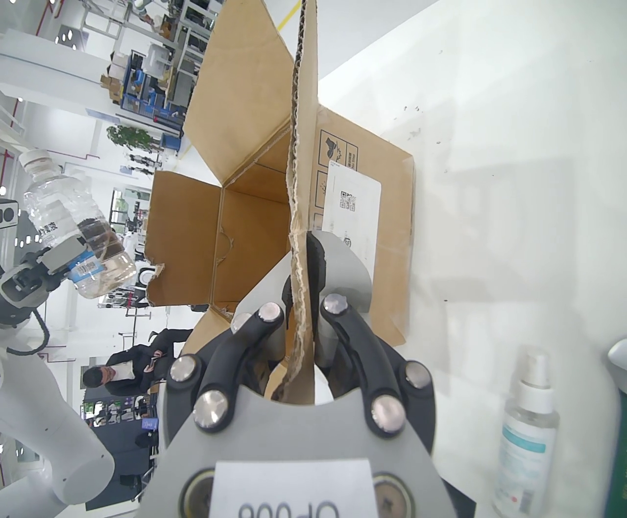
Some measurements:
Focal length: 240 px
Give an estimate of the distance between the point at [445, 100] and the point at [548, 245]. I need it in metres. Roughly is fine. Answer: 0.20
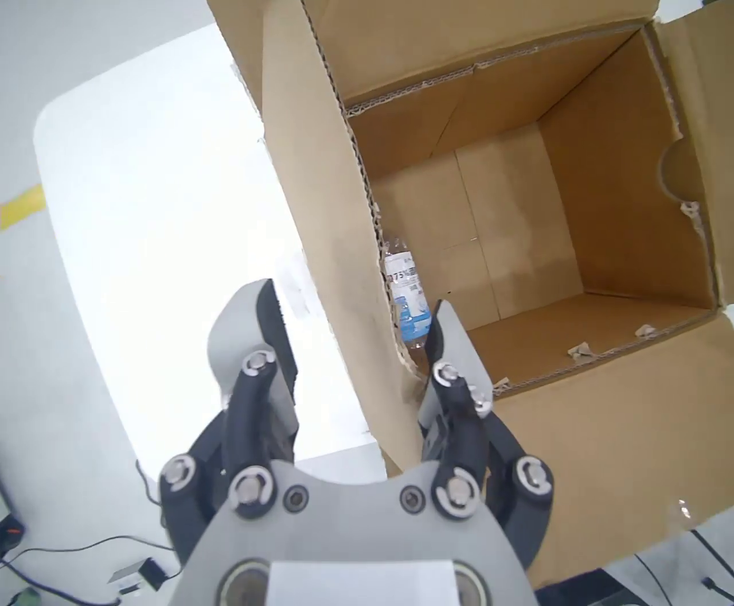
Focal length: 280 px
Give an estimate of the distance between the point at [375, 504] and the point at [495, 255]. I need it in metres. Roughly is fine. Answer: 0.35
